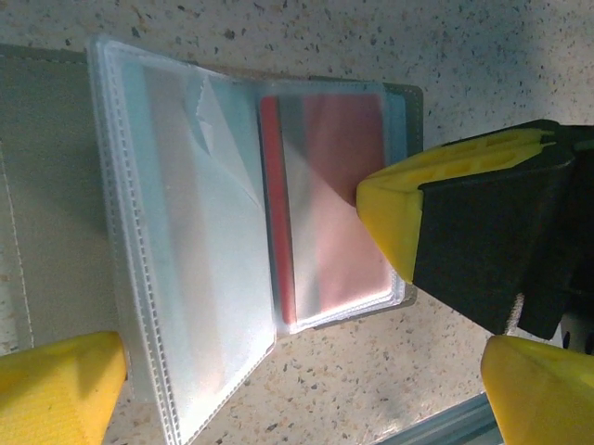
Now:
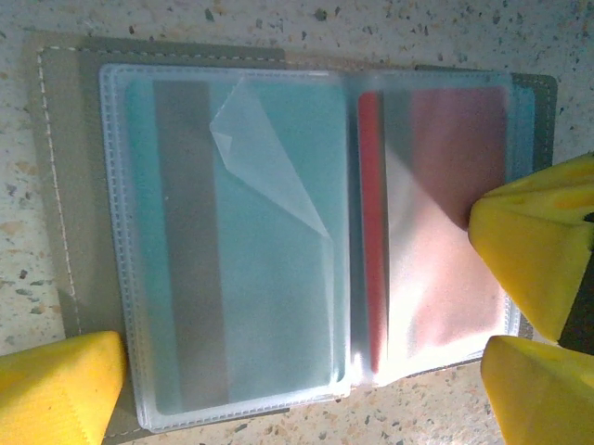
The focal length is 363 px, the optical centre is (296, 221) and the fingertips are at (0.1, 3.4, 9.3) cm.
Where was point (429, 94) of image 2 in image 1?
[317, 98]
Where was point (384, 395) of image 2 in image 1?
[299, 346]
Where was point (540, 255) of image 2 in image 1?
[396, 219]
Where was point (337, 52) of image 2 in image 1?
[244, 64]
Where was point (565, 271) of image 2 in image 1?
[409, 226]
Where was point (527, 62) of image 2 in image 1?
[400, 75]
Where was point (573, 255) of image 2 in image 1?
[412, 214]
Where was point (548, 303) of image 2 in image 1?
[403, 252]
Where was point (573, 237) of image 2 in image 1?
[410, 201]
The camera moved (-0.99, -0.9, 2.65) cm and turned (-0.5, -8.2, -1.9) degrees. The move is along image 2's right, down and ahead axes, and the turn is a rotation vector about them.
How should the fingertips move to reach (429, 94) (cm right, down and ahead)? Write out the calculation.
In image 1: (317, 98)
Lens distortion: small
Corrected for the turn = (317, 98) rotated by (0.5, 8.2, 1.9) degrees = (374, 94)
Shift in x = 374 − 429 = -55 px
Pixels from centre = 374 − 296 = 78 px
Depth = (focal length × move right − pixels from centre × move ahead) / shift = (363 × (-0.99) − 78 × 2.65) / (-55) = (-359.37 − 206.7) / (-55) = -566.07 / (-55) = 10.3 cm
Right of the camera = (x − centre x) × depth / focal length = (429 − 296) × 10.3 / 363 = 3.8 cm
Down from the camera = (y − centre y) × depth / focal length = (94 − 221) × 10.3 / 363 = -3.6 cm
Offset = (right, down, depth) − fingertips = (3.8, -3.6, 10.3) − (0.1, 3.4, 9.3) = (3.7, -7.0, 1.0) cm
Between the fingers? no
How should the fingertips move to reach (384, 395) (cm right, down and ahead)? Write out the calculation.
In image 1: (299, 346)
Lens distortion: small
Corrected for the turn = (299, 346) rotated by (0.5, 8.2, 1.9) degrees = (347, 345)
Shift in y = 345 − 395 = -50 px
Pixels from centre = 345 − 221 = 124 px
Depth = (focal length × move down − pixels from centre × move ahead) / shift = (363 × (-0.9) − 124 × 2.65) / (-50) = (-326.7 − 328.6) / (-50) = -655.3 / (-50) = 13.1 cm
Right of the camera = (x − centre x) × depth / focal length = (384 − 296) × 13.1 / 363 = 3.2 cm
Down from the camera = (y − centre y) × depth / focal length = (395 − 221) × 13.1 / 363 = 6.3 cm
Offset = (right, down, depth) − fingertips = (3.2, 6.3, 13.1) − (0.1, 3.4, 9.3) = (3.1, 2.9, 3.8) cm
Between the fingers? no
